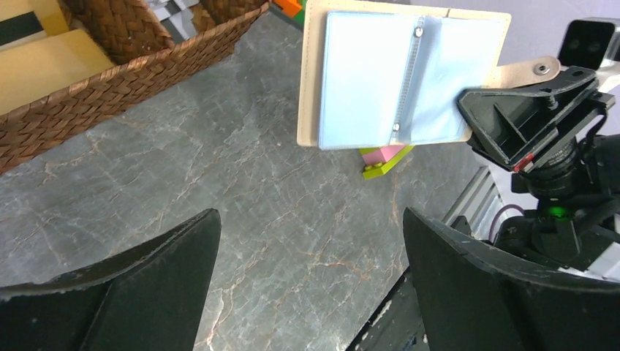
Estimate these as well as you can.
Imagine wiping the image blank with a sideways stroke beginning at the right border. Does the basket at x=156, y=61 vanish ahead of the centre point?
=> No.
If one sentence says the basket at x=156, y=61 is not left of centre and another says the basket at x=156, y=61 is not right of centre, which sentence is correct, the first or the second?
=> The second.
